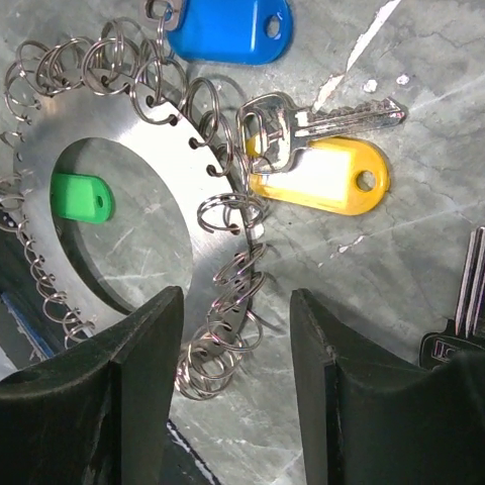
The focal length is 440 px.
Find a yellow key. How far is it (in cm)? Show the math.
Location: (318, 186)
Endpoints: (313, 208), (329, 138)
Span in the image = √((329 − 313)² + (208 − 138)²) = 72 px
Real span ≈ 2.2 cm
Depth = focal length × real span ÷ span in the image = 440 × 2.2 ÷ 72 = 13.4 cm
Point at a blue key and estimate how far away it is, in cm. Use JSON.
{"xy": [234, 30], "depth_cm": 13.3}
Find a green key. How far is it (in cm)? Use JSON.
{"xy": [83, 201], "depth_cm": 20.8}
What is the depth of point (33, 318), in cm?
28.4
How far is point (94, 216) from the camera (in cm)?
20.6
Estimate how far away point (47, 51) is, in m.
0.188
